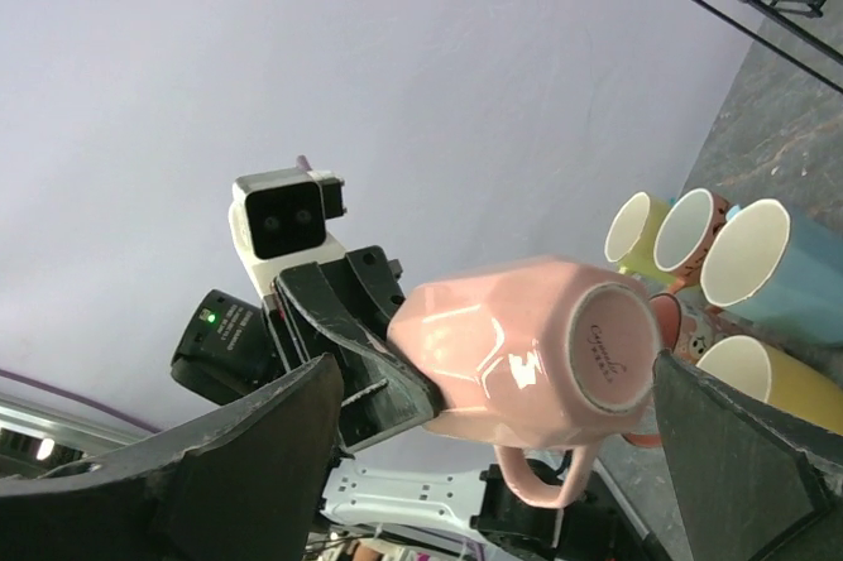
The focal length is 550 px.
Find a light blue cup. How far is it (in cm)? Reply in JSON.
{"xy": [789, 277], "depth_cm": 34.6}
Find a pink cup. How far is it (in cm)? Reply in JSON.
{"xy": [528, 334], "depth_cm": 18.4}
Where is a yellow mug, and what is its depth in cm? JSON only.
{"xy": [739, 360], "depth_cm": 36.6}
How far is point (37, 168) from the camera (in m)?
0.71
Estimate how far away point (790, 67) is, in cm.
62.1
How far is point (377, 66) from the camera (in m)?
0.74
